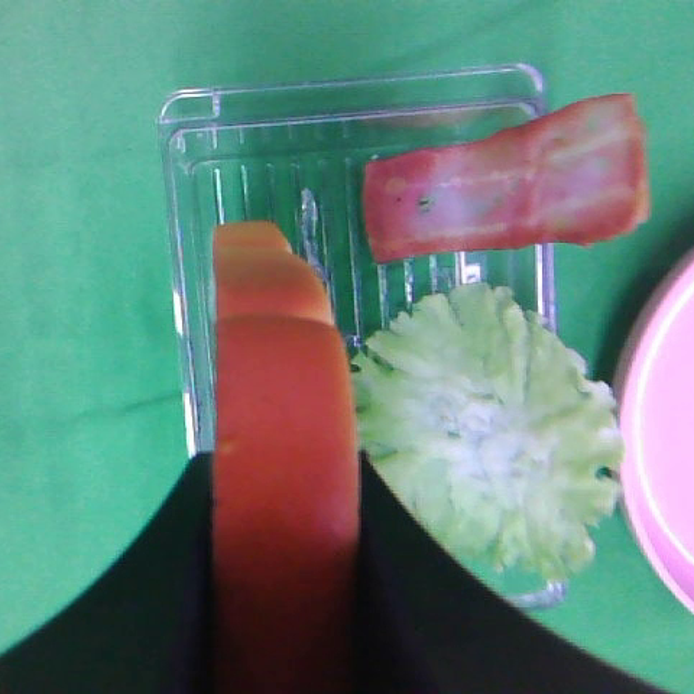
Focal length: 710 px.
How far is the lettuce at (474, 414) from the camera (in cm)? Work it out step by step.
Actual size ≈ 10.3 cm
Endpoints: (389, 329), (587, 527)
Size in pixels = √((587 − 389)² + (527 − 329)²) = 280 px
Distance = focal length × actual size / size in pixels = 710 × 10.3 / 280 = 26.1 cm
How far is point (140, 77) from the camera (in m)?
0.28
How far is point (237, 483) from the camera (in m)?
0.08
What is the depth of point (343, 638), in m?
0.08
